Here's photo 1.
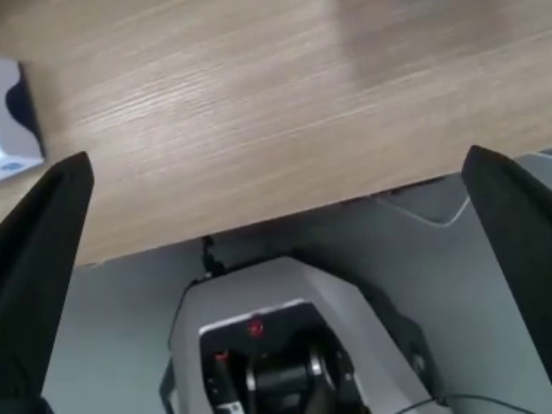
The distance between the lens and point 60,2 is 43.3 cm.
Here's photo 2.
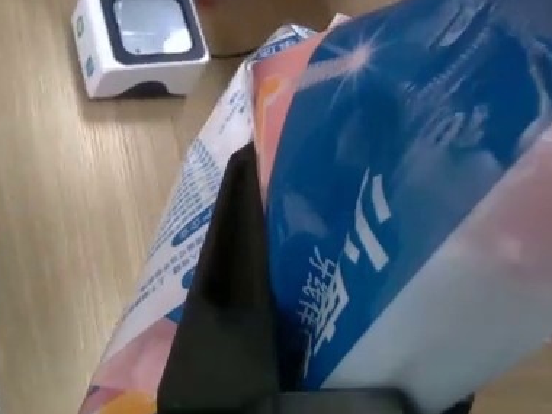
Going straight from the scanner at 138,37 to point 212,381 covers 42.2 cm.
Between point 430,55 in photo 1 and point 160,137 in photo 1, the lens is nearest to point 430,55 in photo 1.
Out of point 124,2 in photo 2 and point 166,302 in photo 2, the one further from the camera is point 124,2 in photo 2.
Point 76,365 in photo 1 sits 134.0 cm from the camera.
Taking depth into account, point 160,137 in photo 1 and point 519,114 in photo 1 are 28.4 cm apart.
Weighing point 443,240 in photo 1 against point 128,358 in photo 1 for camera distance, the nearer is point 443,240 in photo 1.
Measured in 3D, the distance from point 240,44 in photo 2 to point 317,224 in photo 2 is 54.8 cm.
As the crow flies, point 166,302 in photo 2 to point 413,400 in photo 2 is 6.2 cm.
